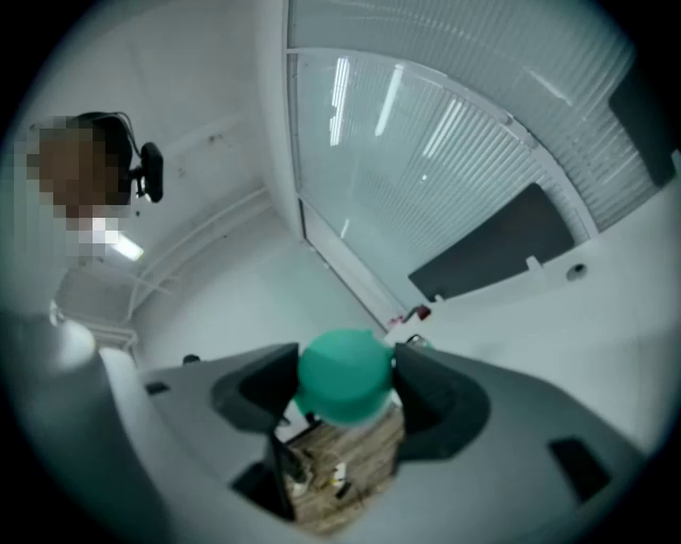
more remote of the point at column 212, row 183 and the point at column 229, row 233	the point at column 229, row 233
the point at column 277, row 204 depth (from camera)	2.58 metres
the point at column 245, row 202 depth	2.47 metres
